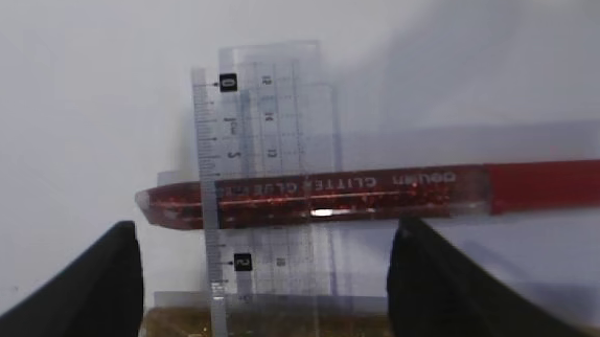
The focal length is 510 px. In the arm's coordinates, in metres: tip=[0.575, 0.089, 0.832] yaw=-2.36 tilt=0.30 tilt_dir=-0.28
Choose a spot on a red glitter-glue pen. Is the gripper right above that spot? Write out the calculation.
Red glitter-glue pen: at (370, 193)
Spot straight below the gripper: (273, 202)
Error right in the picture ≈ 0.027 m
Error up in the picture ≈ 0.003 m
Picture right, in the arm's axes = (cos(yaw), sin(yaw)) = (cos(-2.36), sin(-2.36)) = (-0.710, -0.704)
Picture up, in the arm's axes = (-sin(yaw), cos(yaw)) = (0.704, -0.710)
Move = error right * picture right + error up * picture up = 0.027 * (-0.710, -0.704) + 0.003 * (0.704, -0.710) = (-0.017, -0.021) m
New position = tip + move = (0.575, 0.089) + (-0.017, -0.021) = (0.558, 0.068) m
Distance to move = sqrt((-0.017)^2 + (-0.021)^2) = 0.027 m
Lined up (within 0.02 m)? 0.027 >= 0.02, so no
